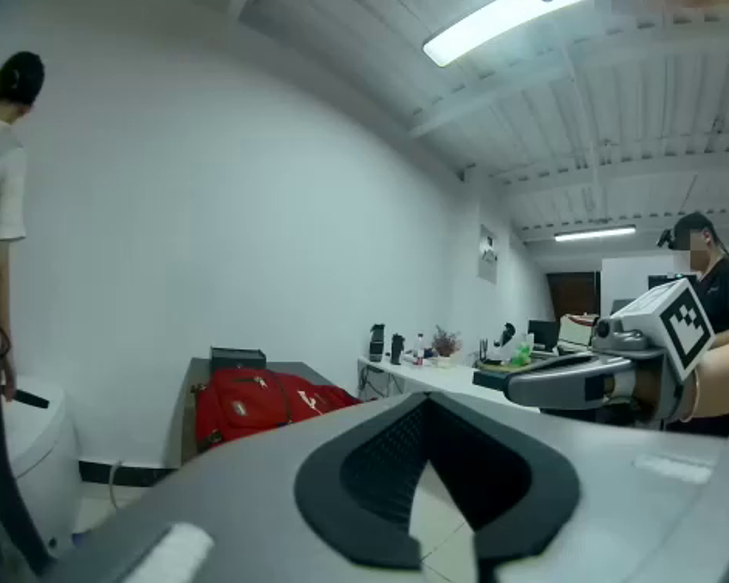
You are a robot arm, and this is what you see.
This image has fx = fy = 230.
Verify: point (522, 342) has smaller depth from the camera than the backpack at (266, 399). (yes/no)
no
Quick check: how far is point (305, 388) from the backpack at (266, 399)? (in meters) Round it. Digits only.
0.17
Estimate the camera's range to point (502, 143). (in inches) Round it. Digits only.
72
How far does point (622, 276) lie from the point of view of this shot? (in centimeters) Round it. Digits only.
309
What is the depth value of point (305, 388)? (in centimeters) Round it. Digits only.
68
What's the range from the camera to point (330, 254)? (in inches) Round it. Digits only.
59
